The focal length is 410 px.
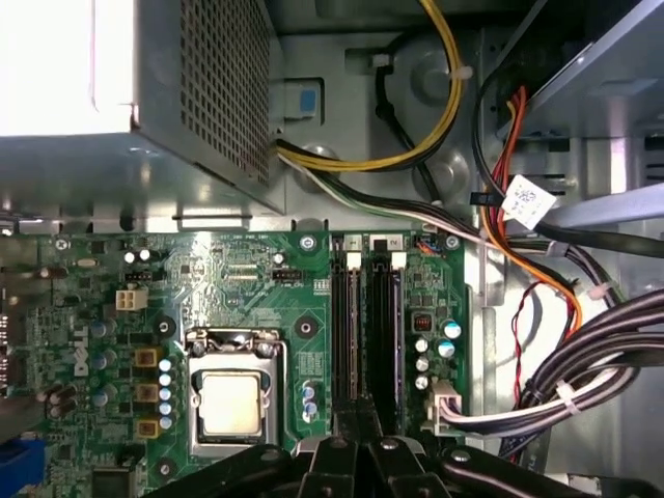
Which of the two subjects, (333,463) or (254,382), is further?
(254,382)

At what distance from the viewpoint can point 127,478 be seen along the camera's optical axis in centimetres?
21.3

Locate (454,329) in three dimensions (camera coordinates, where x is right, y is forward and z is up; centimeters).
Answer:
(6.0, 19.8, -3.7)

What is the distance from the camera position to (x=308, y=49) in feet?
0.728

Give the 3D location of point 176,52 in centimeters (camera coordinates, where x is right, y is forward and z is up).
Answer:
(-3.3, 8.8, 4.3)

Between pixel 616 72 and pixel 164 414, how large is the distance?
241 millimetres

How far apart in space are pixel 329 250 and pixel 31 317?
164mm

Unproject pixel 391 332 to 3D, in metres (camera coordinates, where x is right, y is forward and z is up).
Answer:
(0.029, 0.197, -0.038)

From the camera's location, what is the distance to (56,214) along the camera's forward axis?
0.204 metres

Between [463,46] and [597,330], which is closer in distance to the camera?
[597,330]

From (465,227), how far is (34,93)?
17.0cm

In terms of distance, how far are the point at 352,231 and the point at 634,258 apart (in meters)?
0.151

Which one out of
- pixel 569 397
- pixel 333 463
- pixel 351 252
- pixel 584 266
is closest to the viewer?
pixel 333 463

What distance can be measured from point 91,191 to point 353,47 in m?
0.153

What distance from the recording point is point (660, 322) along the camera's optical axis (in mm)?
134

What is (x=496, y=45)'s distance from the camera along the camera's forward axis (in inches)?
8.17

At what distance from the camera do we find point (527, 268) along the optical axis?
0.600 feet

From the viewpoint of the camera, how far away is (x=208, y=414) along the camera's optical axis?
20.6cm

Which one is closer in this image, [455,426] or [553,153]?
[455,426]

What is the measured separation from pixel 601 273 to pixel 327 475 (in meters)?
0.138

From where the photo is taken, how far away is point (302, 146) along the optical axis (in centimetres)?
22.1

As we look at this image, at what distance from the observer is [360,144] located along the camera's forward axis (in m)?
0.218

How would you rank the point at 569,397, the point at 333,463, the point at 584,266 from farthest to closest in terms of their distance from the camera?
the point at 584,266 > the point at 569,397 > the point at 333,463
